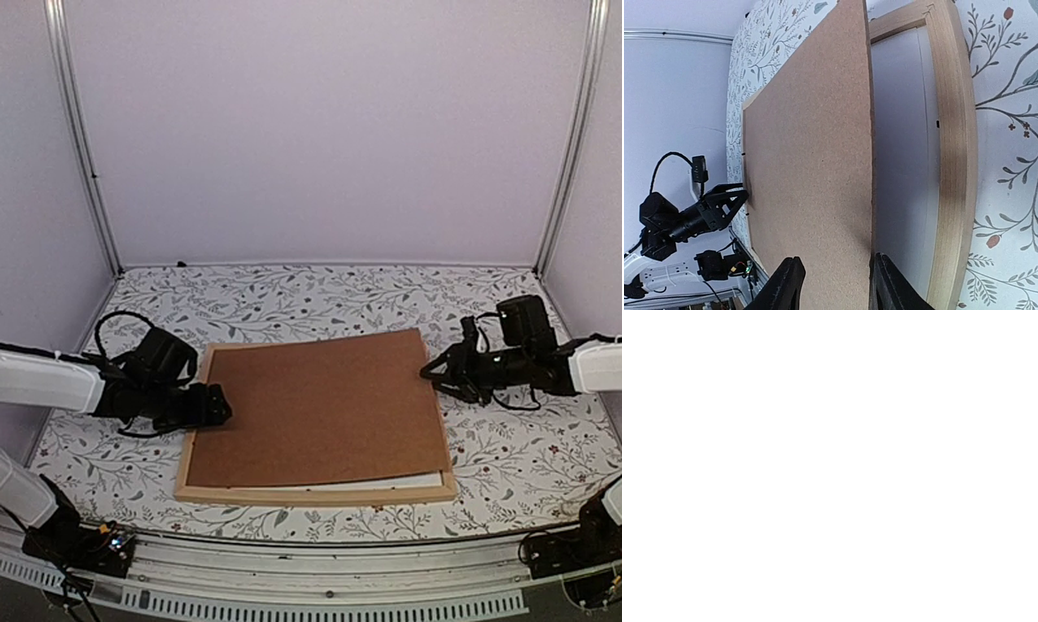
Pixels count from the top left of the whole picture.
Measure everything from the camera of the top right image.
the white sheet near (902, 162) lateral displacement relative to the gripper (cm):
5.5 right
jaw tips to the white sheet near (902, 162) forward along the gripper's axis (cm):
8.9
